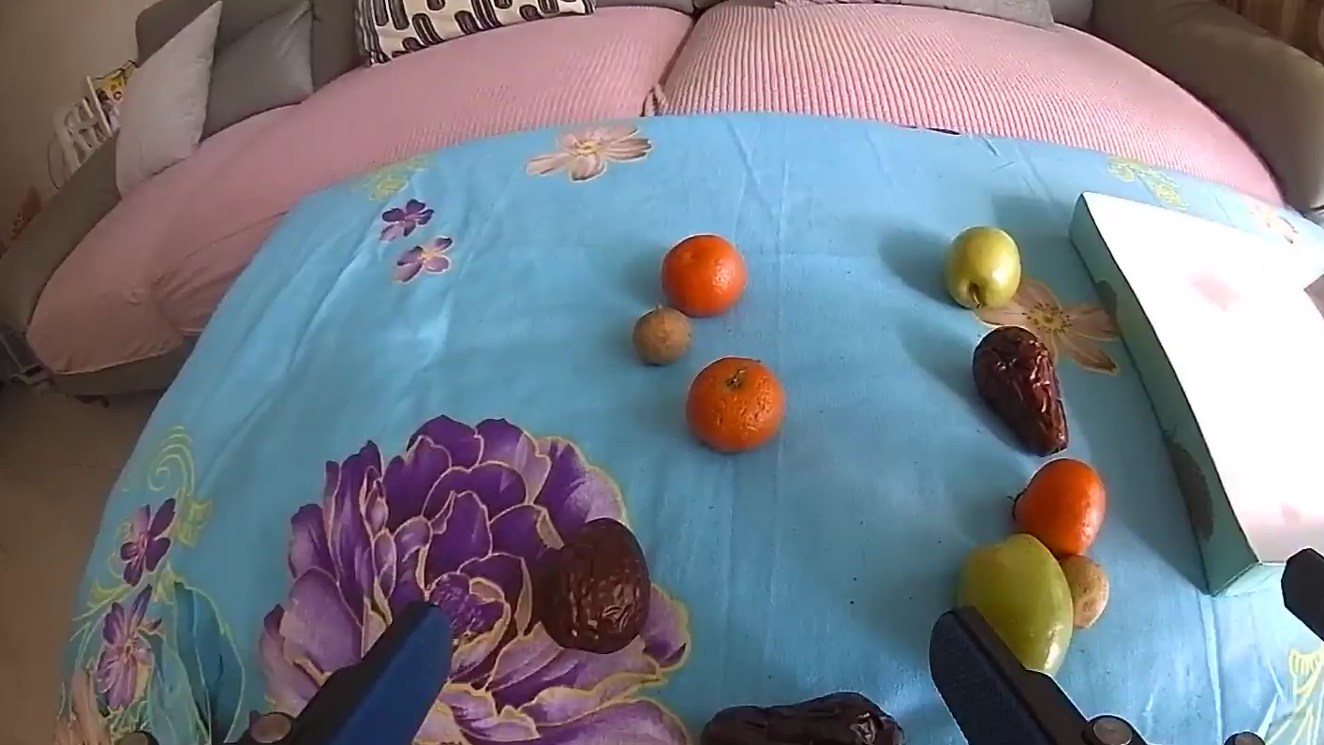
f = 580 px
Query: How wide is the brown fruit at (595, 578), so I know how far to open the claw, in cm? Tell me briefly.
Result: Just about 3.9 centimeters.
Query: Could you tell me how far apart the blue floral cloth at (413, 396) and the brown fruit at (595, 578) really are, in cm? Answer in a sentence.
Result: My estimate is 14.6 centimeters.
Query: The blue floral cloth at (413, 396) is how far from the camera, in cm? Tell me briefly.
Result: Close to 25.0 centimeters.
